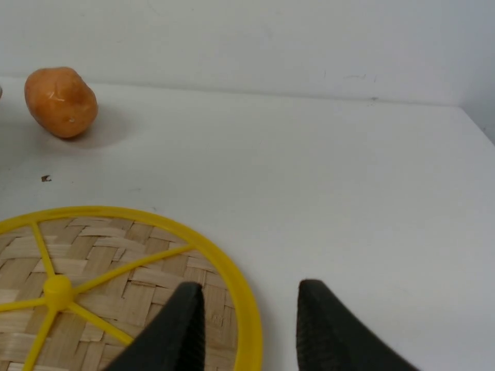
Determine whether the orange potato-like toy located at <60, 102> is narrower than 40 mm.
No.
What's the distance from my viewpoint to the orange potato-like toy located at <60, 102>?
About 416 mm.
